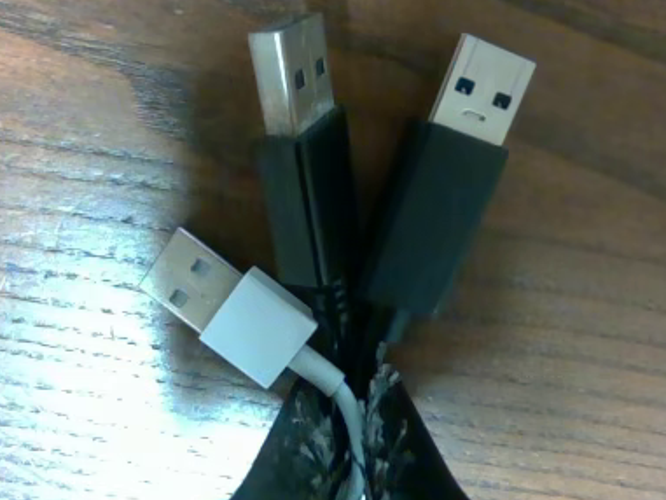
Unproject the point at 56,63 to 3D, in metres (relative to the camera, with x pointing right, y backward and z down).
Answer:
(-0.040, -0.081, -0.027)

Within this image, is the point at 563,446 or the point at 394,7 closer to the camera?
the point at 394,7

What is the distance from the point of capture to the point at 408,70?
8.2 cm

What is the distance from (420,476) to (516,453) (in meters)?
0.045

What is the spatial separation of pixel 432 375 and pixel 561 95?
50 mm

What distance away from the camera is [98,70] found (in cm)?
8.1

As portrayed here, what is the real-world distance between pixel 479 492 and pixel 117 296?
2.89 inches

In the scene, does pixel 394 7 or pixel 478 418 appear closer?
pixel 394 7

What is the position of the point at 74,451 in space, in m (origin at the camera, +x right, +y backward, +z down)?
(-0.045, -0.100, 0.035)

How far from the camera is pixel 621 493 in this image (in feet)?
0.348

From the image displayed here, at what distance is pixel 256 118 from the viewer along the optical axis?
0.084 metres

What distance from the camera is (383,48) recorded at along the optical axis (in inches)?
3.20

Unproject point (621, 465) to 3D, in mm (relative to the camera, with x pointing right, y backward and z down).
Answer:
(53, -104, 40)

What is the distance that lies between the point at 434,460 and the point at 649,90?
0.206 feet

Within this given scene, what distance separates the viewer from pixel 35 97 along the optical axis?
0.082m

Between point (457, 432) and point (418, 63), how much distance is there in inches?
2.49

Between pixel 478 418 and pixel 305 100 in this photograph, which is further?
pixel 478 418

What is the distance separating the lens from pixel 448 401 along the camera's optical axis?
99 mm

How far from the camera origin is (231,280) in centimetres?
8.7

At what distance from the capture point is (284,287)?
0.086 meters

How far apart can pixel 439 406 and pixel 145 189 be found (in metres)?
0.061
